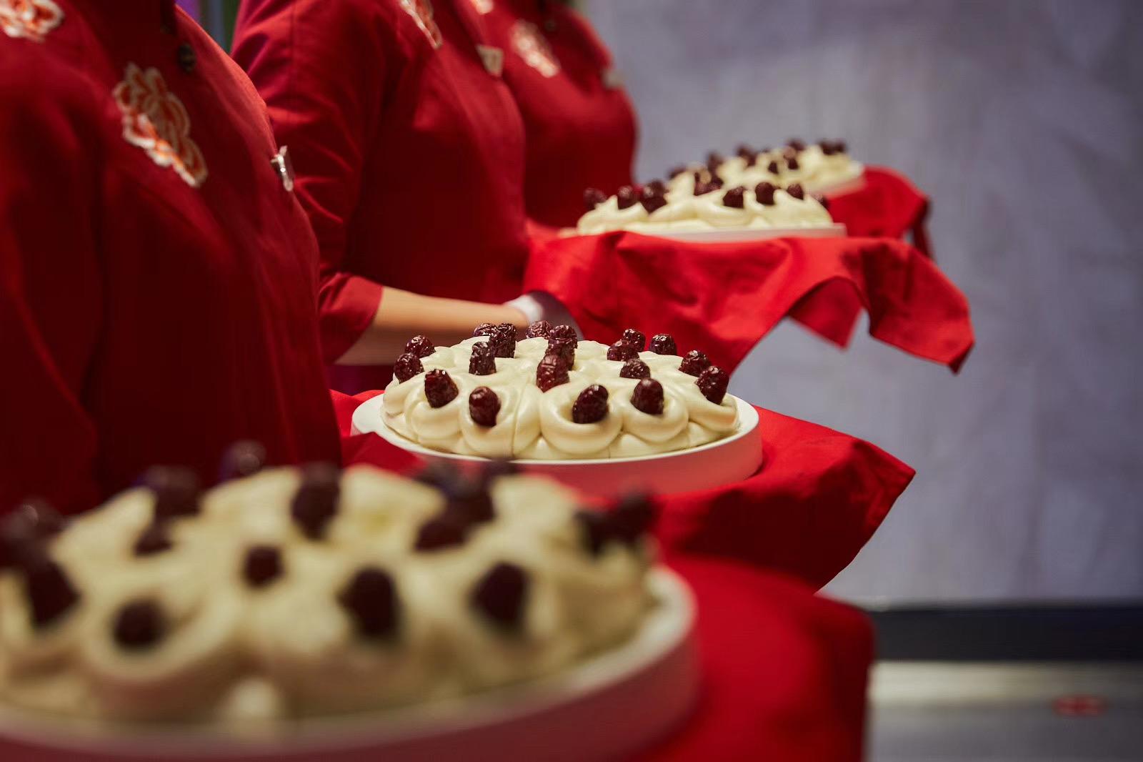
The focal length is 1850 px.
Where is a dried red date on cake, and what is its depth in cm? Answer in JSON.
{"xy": [316, 499], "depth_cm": 87.8}
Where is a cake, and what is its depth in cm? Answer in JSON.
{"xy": [557, 397], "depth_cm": 121.9}
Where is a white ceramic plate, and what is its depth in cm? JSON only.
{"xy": [611, 470], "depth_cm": 116.8}
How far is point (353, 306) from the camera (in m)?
1.610
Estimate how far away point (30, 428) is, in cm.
100.0
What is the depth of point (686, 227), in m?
1.753
